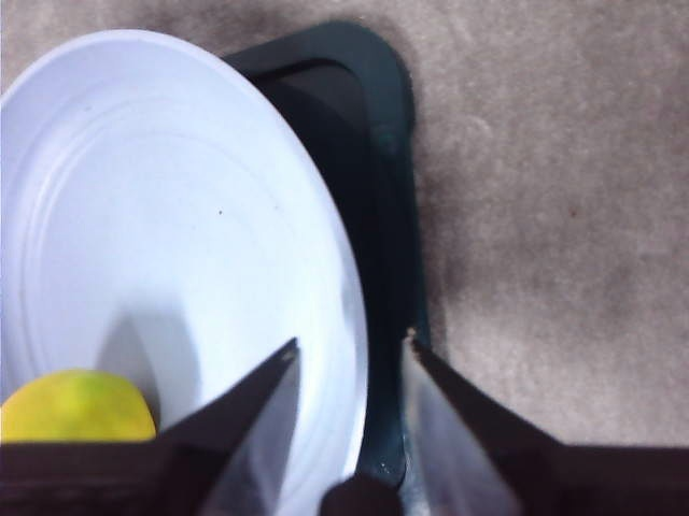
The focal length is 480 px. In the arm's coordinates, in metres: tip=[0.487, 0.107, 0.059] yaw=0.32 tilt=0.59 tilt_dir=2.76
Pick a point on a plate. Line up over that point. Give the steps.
Plate: pixel (176, 244)
Spot straight below the gripper: (366, 368)
Error right in the picture ≈ -0.086 m
Error up in the picture ≈ 0.034 m
Picture right, in the arm's axes = (cos(yaw), sin(yaw)) = (cos(0.32), sin(0.32)) = (0.949, 0.315)
Picture up, in the arm's axes = (-sin(yaw), cos(yaw)) = (-0.315, 0.949)
Move = error right × picture right + error up × picture up = -0.086 × (0.949, 0.315) + 0.034 × (-0.315, 0.949) = (-0.092, 0.005) m
Goal = tip + move = (0.487, 0.107) + (-0.092, 0.005) = (0.395, 0.112) m
Length of the move = √((-0.092)² + 0.005²) = 0.092 m
Lined up before the move (within 0.02 m)? 0.092 ≥ 0.02, so no
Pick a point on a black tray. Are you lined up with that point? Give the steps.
Black tray: pixel (334, 77)
Spot straight below the gripper: (366, 368)
Error right in the picture ≈ -0.020 m
Error up in the picture ≈ 0.086 m
Picture right, in the arm's axes = (cos(yaw), sin(yaw)) = (cos(0.32), sin(0.32)) = (0.949, 0.315)
Picture up, in the arm's axes = (-sin(yaw), cos(yaw)) = (-0.315, 0.949)
Move = error right × picture right + error up × picture up = -0.020 × (0.949, 0.315) + 0.086 × (-0.315, 0.949) = (-0.046, 0.075) m
Goal = tip + move = (0.487, 0.107) + (-0.046, 0.075) = (0.441, 0.182) m
Length of the move = √((-0.046)² + 0.075²) = 0.088 m
Lined up (within 0.02 m)? 0.088 ≥ 0.02, so no
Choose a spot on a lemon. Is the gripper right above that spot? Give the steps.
Lemon: pixel (72, 403)
Spot straight below the gripper: (366, 368)
Error right in the picture ≈ -0.093 m
Error up in the picture ≈ -0.018 m
Picture right, in the arm's axes = (cos(yaw), sin(yaw)) = (cos(0.32), sin(0.32)) = (0.949, 0.315)
Picture up, in the arm's axes = (-sin(yaw), cos(yaw)) = (-0.315, 0.949)
Move = error right × picture right + error up × picture up = -0.093 × (0.949, 0.315) + (-0.018) × (-0.315, 0.949) = (-0.083, -0.046) m
Goal = tip + move = (0.487, 0.107) + (-0.083, -0.046) = (0.404, 0.061) m
Length of the move = √((-0.083)² + (-0.046)²) = 0.095 m
Lined up (within 0.02 m)? 0.095 ≥ 0.02, so no
